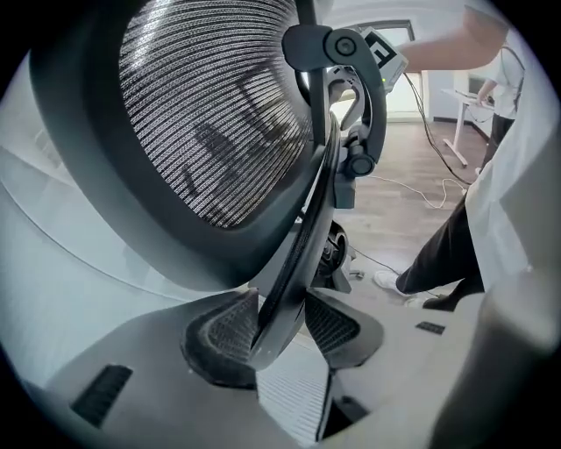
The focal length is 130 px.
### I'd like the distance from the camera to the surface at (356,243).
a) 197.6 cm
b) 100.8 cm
b

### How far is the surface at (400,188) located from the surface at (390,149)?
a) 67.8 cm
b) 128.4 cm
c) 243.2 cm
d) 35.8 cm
a

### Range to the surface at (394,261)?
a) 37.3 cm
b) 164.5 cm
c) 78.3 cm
c

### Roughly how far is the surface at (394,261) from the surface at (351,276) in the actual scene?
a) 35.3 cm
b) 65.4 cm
a

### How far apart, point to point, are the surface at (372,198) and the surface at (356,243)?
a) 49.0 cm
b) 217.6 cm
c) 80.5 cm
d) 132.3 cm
a

